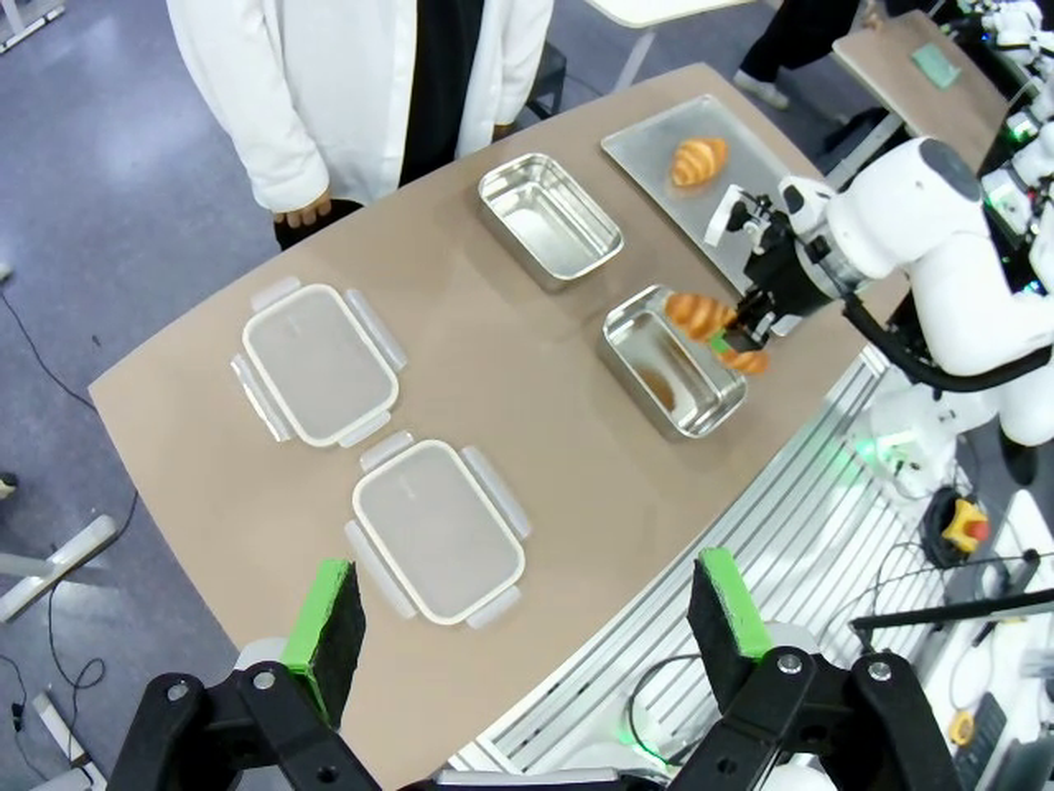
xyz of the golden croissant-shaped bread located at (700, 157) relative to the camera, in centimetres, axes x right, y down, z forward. 27.3, -38.8, 85.8
